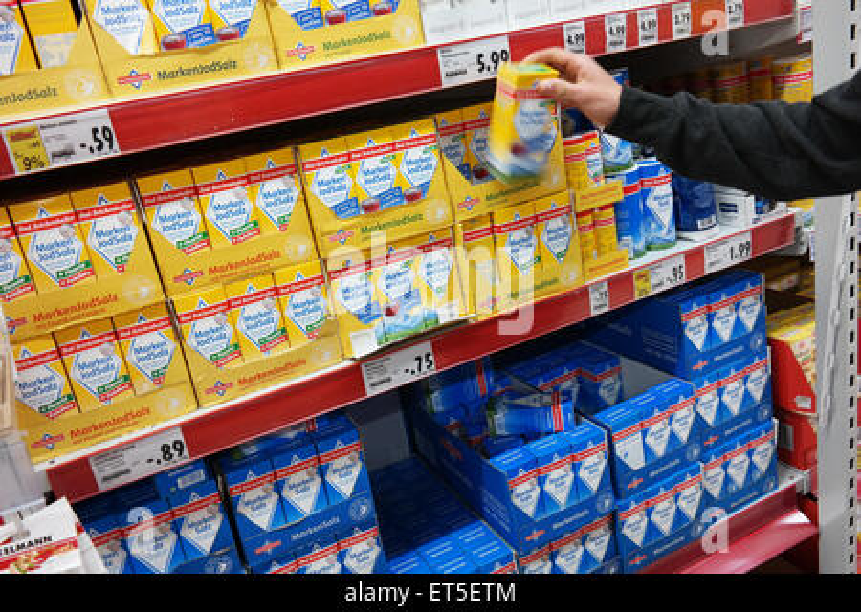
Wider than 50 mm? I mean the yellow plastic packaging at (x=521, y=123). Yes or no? yes
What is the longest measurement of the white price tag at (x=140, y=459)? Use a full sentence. Measured along its longest side, the white price tag at (x=140, y=459) is about 100 mm.
